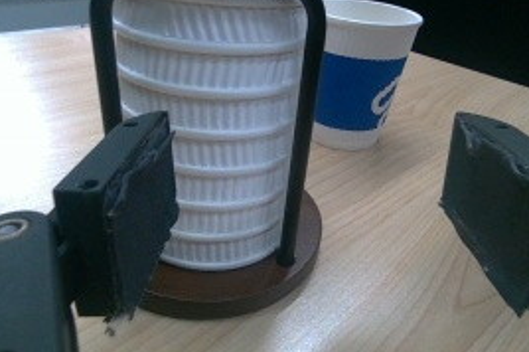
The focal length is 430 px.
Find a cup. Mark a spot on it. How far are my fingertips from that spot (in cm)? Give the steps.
Where the fingertips would meet: pixel (322, 154), depth ≈ 11.2 cm
Cup: pixel (372, 28), depth ≈ 25.2 cm
Forward = object depth − fingertip depth = 25.2 − 11.2 = 14.0 cm
Right of the fingertips ≈ 4.2 cm
Down from the fingertips ≈ -7.1 cm
Total distance = √(forward² + right² + down²) = √(14.0² + 4.2² + (-7.1)²) = 16.2 cm
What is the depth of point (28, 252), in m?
0.064
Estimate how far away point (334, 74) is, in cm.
27.4
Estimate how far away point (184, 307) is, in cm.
16.4
